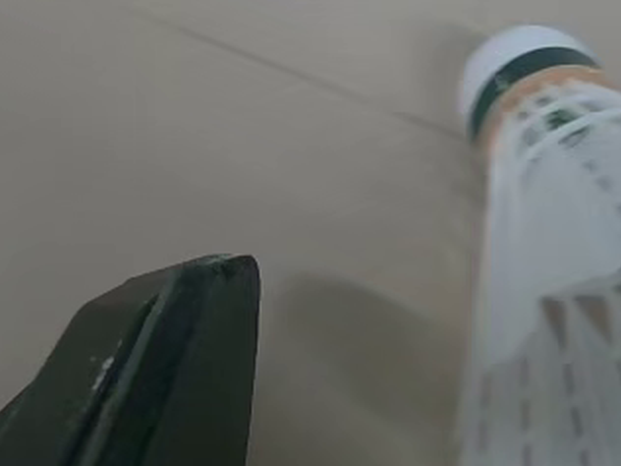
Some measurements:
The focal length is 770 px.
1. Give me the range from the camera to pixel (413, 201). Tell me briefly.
Roughly 0.126m.
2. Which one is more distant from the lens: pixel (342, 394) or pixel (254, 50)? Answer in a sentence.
The farther one is pixel (254, 50).
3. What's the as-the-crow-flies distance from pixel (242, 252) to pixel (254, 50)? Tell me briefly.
Straight line: 0.040m.
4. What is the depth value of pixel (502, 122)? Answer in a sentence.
That's 0.116m.
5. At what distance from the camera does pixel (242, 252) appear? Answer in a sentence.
The depth is 0.116m.
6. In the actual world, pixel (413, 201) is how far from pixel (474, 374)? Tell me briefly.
About 0.033m, straight-line.
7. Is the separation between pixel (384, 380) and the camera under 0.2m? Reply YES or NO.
YES
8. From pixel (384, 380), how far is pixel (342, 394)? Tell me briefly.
Somewhere around 0.007m.
